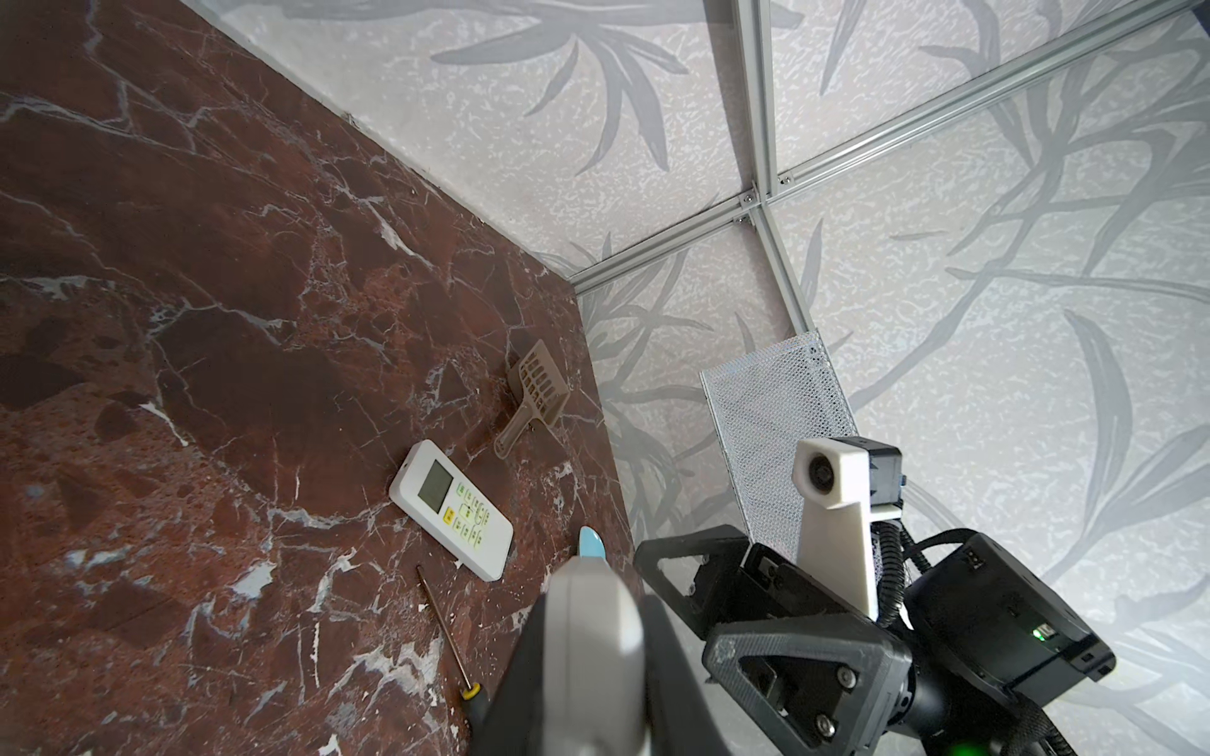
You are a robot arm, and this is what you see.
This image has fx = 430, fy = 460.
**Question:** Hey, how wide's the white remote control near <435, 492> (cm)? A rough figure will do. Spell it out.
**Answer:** six centimetres

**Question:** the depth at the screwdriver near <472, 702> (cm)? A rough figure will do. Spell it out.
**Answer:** thirty-three centimetres

